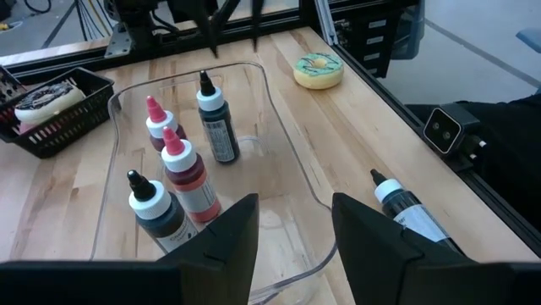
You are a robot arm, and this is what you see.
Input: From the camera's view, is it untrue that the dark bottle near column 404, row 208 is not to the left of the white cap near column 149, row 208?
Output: No
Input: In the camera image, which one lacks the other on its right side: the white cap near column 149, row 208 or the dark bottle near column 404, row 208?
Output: The dark bottle
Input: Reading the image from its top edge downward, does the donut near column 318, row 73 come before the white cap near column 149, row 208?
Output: Yes
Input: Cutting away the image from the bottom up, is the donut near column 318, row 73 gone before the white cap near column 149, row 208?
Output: No
